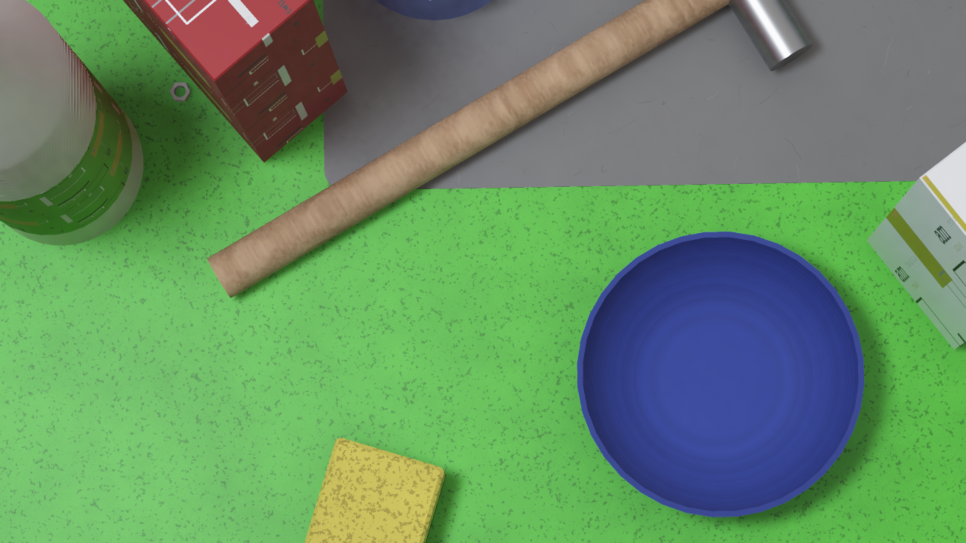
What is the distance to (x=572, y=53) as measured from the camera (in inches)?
56.62

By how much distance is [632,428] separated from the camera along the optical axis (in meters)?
1.425

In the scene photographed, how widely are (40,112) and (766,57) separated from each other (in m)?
0.418

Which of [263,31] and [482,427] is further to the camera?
[482,427]

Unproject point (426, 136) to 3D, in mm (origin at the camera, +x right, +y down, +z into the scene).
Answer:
(-30, -72, 1435)

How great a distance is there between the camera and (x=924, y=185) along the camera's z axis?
1244 mm

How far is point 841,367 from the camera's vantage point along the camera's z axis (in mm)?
1414

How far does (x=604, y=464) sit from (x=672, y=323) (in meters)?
0.083

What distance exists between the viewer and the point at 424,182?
4.728ft

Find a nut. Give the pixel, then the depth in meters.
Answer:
(177,86), 1.462 meters

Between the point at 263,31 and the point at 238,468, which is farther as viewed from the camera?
the point at 238,468

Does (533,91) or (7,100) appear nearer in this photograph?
(7,100)

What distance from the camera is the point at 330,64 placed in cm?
138.0

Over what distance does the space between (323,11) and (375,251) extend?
0.443 feet

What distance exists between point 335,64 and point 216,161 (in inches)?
4.37

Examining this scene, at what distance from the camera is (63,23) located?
4.830 ft

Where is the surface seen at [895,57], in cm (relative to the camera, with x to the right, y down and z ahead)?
(22.3, -11.6, 145.8)

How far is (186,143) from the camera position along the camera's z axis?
1.462 metres
